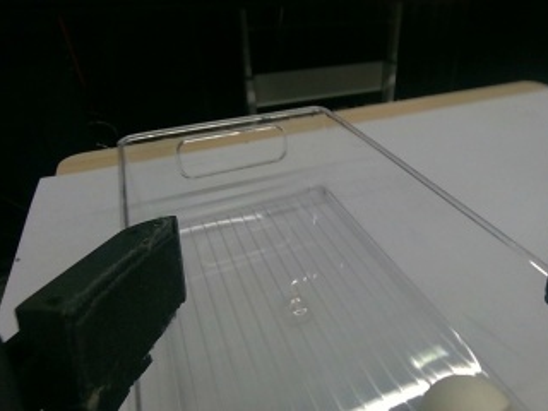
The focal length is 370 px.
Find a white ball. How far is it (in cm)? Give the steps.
Position in the image: (461, 393)
Endpoints: (427, 393), (502, 393)
Apparent span = 502 - 427 = 75 px
Actual span ≈ 3.0 cm
Depth = focal length · actual span / apparent span = 370 · 3.0 / 75 = 14.8 cm
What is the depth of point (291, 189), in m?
0.343
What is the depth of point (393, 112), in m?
0.537
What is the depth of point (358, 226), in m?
0.300
